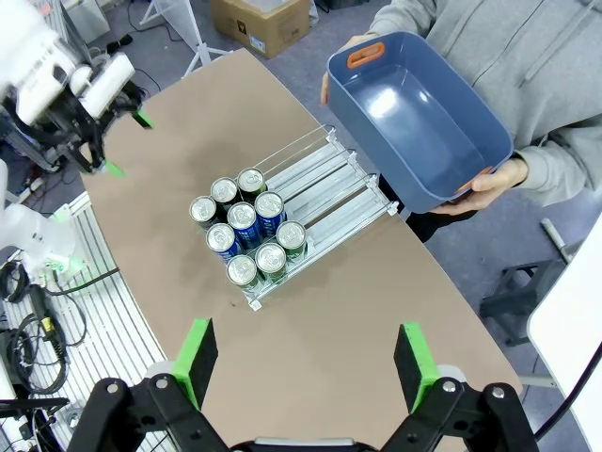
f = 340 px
How far is the dark can @ (268, 202) located from the gripped green can @ (292, 234) in cm?
Answer: 7.4 centimetres
For my lab report, what is the width of the gripped green can @ (292, 234) in cm?
Answer: 4.8 centimetres
Distance, the blue tub @ (429, 134) to the rack @ (329, 193) in cm?
Answer: 27.5 centimetres
Please tell me the depth of the dark can @ (268, 202) as seen from the camera. Use cm.
Answer: 59.9 centimetres
